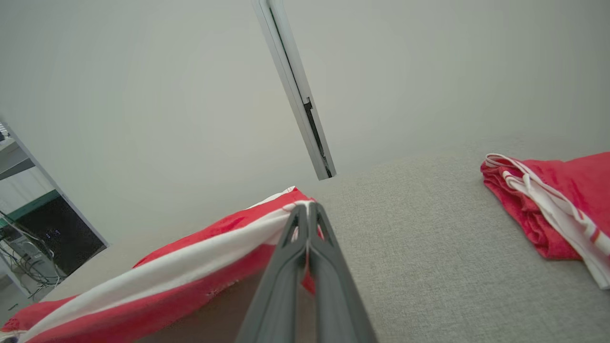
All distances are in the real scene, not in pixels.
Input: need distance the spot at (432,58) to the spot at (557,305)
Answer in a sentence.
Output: The straight-line distance between the spot at (432,58) and the spot at (557,305) is 0.574 metres.
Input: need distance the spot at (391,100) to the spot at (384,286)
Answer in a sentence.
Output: The straight-line distance between the spot at (391,100) and the spot at (384,286) is 0.524 metres.
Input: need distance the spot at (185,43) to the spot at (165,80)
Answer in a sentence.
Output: The straight-line distance between the spot at (185,43) and the spot at (165,80) is 0.109 metres.
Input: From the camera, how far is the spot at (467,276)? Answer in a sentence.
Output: As far as I can tell, the spot at (467,276) is 0.189 metres from the camera.
